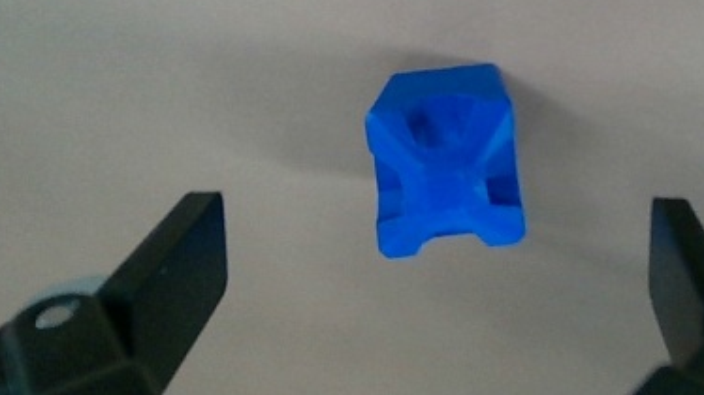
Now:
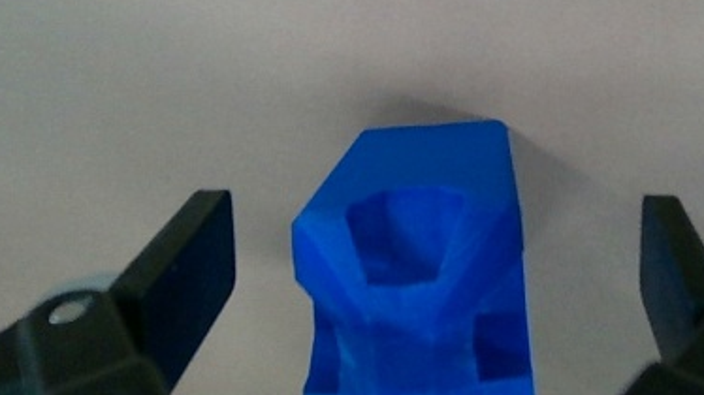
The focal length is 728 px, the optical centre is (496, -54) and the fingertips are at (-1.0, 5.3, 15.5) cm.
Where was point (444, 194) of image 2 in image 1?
[461, 98]
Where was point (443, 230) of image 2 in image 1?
[462, 119]
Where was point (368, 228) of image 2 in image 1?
[413, 117]
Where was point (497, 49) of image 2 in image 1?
[490, 12]
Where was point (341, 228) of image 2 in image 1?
[397, 115]
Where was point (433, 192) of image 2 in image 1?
[454, 98]
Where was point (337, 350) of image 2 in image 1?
[400, 189]
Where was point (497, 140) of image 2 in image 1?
[494, 73]
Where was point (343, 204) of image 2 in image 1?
[394, 106]
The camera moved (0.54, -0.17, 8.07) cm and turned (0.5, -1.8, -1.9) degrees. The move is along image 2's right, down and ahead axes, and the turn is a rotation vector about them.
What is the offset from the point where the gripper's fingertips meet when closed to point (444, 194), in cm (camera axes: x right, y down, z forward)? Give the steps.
Same point in image 1: (461, 98)
Lens distortion: small
Without the rotation = (461, 98) rotated by (-0.5, 1.8, 1.9) degrees = (479, 104)
Shift in y = 104 - 194 = -90 px
Pixels from centre = 104 - (-54) = 158 px
Depth = (focal length * move down - pixels from centre * move ahead) / shift = (728 * (-0.17) - 158 * 8.07) / (-90) = (-123.76 - 1275.06) / (-90) = -1398.82 / (-90) = 15.5 cm
Right of the camera = (x - centre x) * depth / focal length = (444 - 496) * 15.5 / 728 = -1.1 cm
Down from the camera = (y - centre y) * depth / focal length = (194 - (-54)) * 15.5 / 728 = 5.3 cm
From the fingertips = (right, down, depth) - fingertips = (-1.1, 5.3, 15.5) - (-1.0, 5.3, 15.5) = (-0.1, 0.0, 0.0) cm
Between the fingers? yes
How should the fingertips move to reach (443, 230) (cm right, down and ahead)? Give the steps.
Same point in image 1: (462, 119)
Lens distortion: small
Without the rotation = (462, 119) rotated by (-0.5, 1.8, 1.9) degrees = (479, 125)
Shift in y = 125 - 230 = -105 px
Pixels from centre = 125 - (-54) = 179 px
Depth = (focal length * move down - pixels from centre * move ahead) / shift = (728 * (-0.17) - 179 * 8.07) / (-105) = (-123.76 - 1444.53) / (-105) = -1568.29 / (-105) = 14.9 cm
Right of the camera = (x - centre x) * depth / focal length = (443 - 496) * 14.9 / 728 = -1.1 cm
Down from the camera = (y - centre y) * depth / focal length = (230 - (-54)) * 14.9 / 728 = 5.8 cm
From the fingertips = (right, down, depth) - fingertips = (-1.1, 5.8, 14.9) - (-1.0, 5.3, 15.5) = (-0.1, 0.5, -0.6) cm
Between the fingers? yes
